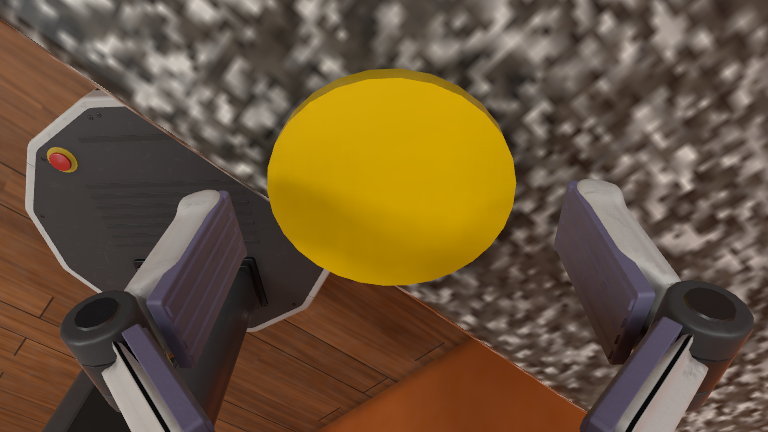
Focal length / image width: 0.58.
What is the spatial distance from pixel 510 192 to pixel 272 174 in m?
0.080

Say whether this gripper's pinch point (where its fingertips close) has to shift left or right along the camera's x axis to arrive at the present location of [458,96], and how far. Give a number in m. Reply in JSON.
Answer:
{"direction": "right", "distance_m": 0.018}

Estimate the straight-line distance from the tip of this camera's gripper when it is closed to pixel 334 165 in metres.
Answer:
0.028

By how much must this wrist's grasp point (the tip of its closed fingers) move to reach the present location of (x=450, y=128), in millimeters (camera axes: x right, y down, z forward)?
(17, -27, 1)

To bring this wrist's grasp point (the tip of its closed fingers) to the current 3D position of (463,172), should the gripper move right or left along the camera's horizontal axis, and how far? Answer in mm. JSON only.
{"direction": "right", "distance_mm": 22}

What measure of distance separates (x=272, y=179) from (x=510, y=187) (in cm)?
7.9

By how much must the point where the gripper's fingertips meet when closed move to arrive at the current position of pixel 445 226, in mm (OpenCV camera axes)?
(18, 3, 24)

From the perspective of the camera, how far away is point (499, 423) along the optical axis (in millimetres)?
1137

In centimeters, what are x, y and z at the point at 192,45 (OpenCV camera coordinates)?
(-5.6, -5.0, 13.3)

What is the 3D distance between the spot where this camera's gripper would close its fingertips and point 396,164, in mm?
19

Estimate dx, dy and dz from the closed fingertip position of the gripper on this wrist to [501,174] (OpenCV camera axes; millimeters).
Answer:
(35, -14, 11)

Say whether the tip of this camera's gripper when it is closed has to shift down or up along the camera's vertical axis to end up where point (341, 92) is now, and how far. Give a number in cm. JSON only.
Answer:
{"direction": "up", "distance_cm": 3.7}

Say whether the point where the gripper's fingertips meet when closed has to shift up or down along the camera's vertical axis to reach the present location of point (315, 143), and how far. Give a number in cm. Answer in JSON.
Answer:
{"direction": "up", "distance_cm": 2.3}

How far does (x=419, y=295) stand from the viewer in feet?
0.641

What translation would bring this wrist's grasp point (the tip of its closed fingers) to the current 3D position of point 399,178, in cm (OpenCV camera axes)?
(0.1, -1.3, 1.3)

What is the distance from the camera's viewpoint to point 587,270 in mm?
116

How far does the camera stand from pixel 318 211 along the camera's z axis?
0.518ft

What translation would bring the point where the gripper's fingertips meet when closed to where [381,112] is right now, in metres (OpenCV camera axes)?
(-0.004, -0.031, -0.001)

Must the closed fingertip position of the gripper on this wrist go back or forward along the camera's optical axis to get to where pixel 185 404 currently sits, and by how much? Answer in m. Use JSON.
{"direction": "back", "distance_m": 0.060}

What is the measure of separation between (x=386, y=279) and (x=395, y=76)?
8.0 cm
